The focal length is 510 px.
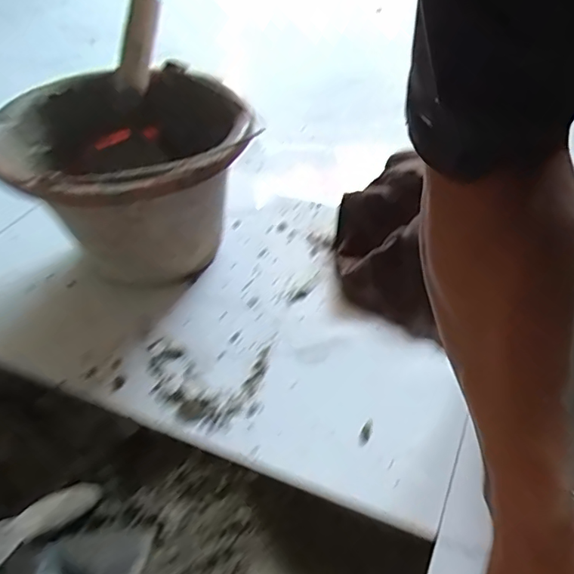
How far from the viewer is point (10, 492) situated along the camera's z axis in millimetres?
442

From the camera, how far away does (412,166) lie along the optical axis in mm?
597

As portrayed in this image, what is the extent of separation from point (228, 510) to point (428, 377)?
0.217m

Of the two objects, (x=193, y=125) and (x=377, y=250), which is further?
(x=193, y=125)

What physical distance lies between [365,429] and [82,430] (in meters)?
0.254

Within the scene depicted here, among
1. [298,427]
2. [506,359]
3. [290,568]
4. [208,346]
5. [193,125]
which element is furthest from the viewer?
[193,125]

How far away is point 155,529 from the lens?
38.3 centimetres

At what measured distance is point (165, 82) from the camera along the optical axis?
0.627 meters

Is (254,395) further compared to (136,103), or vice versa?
(136,103)

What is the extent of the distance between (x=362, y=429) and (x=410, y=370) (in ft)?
0.270

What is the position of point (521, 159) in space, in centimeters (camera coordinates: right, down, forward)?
(12.1, -6.6, 25.8)

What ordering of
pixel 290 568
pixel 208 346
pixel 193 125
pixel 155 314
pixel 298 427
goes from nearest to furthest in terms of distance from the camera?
1. pixel 290 568
2. pixel 298 427
3. pixel 208 346
4. pixel 155 314
5. pixel 193 125

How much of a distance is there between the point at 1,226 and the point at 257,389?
459mm

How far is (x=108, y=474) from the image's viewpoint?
0.454 m

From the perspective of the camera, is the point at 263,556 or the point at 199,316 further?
the point at 199,316

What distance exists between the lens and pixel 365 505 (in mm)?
394

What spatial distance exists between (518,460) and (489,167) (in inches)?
5.81

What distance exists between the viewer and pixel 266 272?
601 millimetres

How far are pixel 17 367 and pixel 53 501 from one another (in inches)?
7.20

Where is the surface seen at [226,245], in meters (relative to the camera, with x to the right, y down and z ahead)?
(-0.073, -0.050, 0.637)

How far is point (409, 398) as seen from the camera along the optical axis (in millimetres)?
460

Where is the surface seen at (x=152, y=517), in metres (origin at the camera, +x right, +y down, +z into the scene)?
(-0.103, 0.177, 0.391)

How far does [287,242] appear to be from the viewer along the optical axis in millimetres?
642
